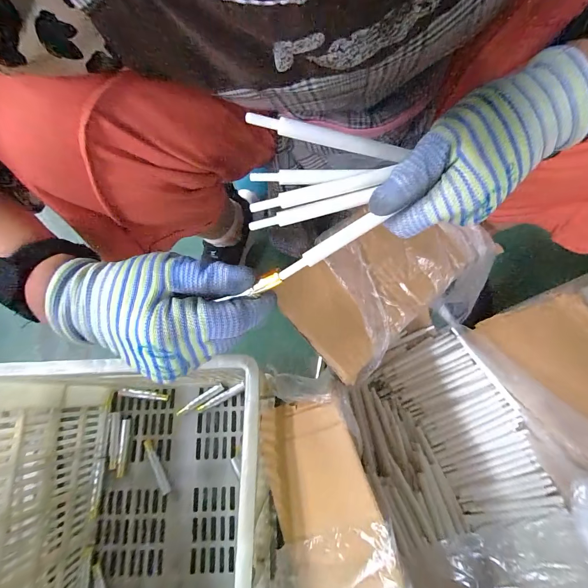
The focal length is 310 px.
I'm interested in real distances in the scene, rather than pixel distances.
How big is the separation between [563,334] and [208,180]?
440 mm

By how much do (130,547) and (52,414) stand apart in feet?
0.845

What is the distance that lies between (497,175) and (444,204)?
30mm

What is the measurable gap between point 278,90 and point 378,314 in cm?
21.5

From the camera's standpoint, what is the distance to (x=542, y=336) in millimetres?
406

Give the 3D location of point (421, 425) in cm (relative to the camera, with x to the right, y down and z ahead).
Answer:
(19.9, 20.6, 49.0)

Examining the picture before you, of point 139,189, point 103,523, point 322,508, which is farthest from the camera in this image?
point 103,523

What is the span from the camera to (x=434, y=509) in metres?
0.427

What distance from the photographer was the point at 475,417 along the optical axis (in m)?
0.499

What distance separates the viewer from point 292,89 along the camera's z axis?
0.646 feet

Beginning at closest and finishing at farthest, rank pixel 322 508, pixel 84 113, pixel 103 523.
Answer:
pixel 84 113, pixel 322 508, pixel 103 523

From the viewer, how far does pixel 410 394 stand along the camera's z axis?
519mm

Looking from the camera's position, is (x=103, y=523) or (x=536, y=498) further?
(x=103, y=523)

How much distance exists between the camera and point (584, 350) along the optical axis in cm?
35.3

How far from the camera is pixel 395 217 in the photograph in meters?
0.207

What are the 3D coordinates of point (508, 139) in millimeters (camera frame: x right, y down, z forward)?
(118, -85, 172)

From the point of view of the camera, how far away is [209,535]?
0.502 meters

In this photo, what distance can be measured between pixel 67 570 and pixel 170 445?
8.31 inches

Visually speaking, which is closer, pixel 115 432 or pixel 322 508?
pixel 322 508

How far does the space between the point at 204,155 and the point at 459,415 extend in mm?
518

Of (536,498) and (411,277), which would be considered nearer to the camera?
(411,277)

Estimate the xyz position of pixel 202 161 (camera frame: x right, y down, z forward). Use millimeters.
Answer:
(-72, -104, 247)

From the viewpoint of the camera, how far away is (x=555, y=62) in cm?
17.2
